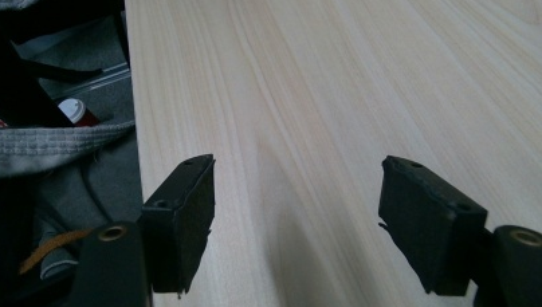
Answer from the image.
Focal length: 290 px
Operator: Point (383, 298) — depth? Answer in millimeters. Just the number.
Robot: 121
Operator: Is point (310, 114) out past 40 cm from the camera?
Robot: No.
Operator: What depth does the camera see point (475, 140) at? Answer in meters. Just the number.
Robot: 0.142
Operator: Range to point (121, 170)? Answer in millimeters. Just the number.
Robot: 287
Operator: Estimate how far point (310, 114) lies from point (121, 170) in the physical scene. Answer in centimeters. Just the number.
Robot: 21.3
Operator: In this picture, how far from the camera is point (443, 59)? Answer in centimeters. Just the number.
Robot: 16.4
